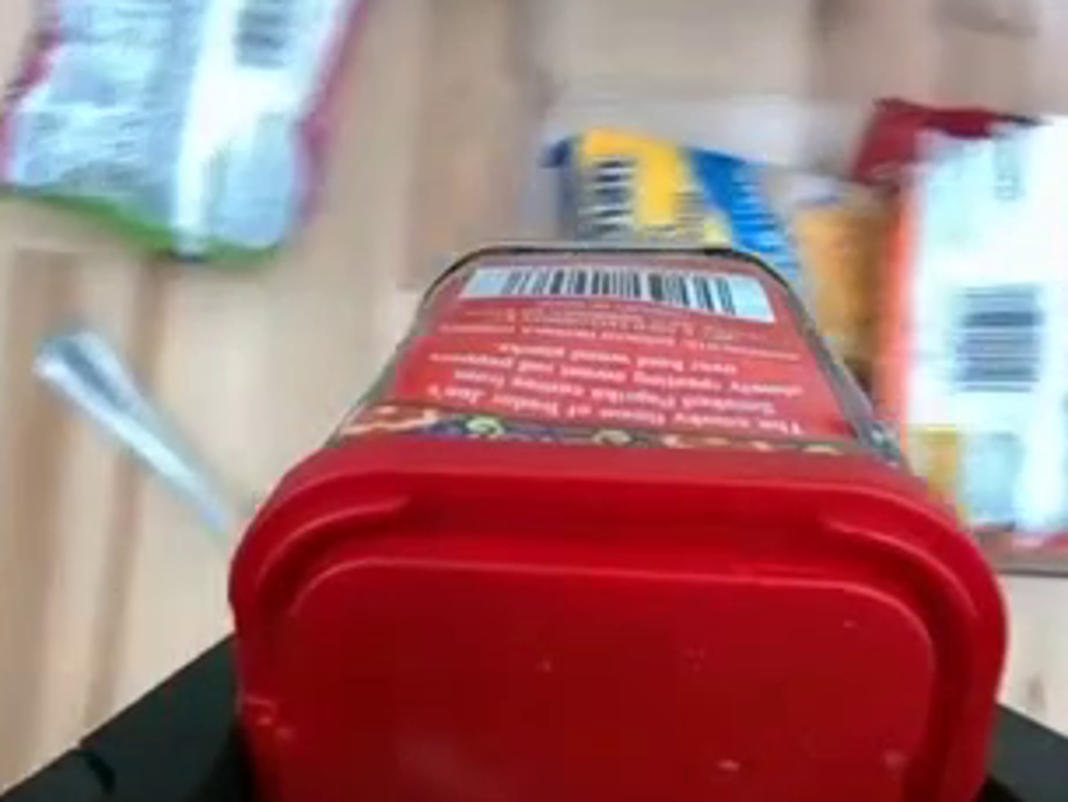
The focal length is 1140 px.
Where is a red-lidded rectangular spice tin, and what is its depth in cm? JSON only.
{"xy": [618, 604], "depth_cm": 6.7}
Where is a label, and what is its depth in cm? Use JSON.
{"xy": [586, 344], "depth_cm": 9.4}
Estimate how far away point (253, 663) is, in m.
0.072
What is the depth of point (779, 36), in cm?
39.8
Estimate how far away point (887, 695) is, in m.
0.067
